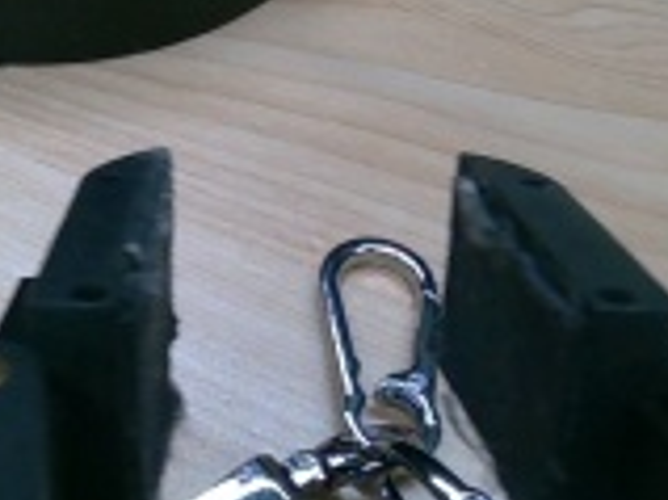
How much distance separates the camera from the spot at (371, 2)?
Maybe 22.3 centimeters.
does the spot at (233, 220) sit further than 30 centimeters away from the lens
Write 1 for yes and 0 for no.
0
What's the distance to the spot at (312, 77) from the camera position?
Depth: 20.4 centimeters.
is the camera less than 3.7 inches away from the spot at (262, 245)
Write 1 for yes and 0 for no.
0
